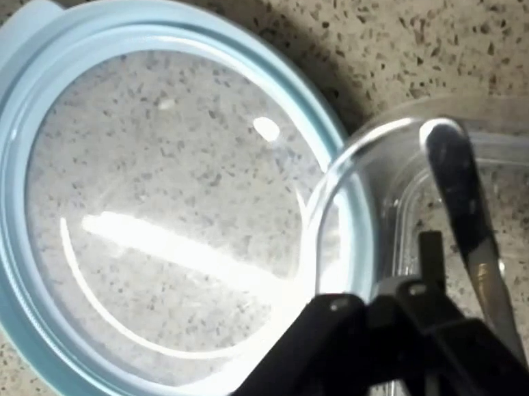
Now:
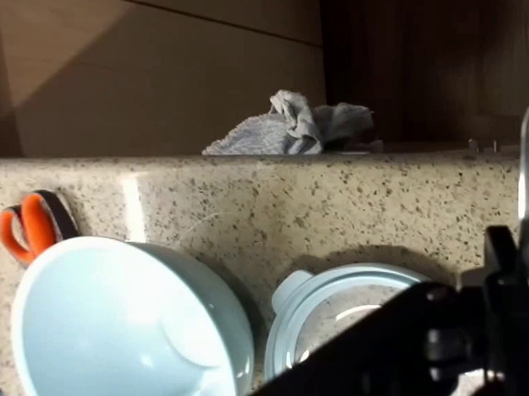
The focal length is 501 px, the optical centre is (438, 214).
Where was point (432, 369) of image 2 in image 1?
on the gripper
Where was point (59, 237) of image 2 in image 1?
out of view
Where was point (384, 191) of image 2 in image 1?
out of view
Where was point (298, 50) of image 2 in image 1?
out of view
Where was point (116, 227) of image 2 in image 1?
out of view
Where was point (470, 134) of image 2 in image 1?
hidden
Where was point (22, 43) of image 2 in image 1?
out of view
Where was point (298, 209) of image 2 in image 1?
out of view
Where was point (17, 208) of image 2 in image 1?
out of view
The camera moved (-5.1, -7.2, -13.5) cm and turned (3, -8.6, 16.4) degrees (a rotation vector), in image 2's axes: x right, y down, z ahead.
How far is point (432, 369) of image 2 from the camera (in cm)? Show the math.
Match in image 1: it moves with the camera, so can't triangulate
Depth by eye ≈ 12.2 cm
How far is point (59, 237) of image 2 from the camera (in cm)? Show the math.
Match in image 1: out of view, so can't triangulate
Depth by eye ≈ 42.5 cm
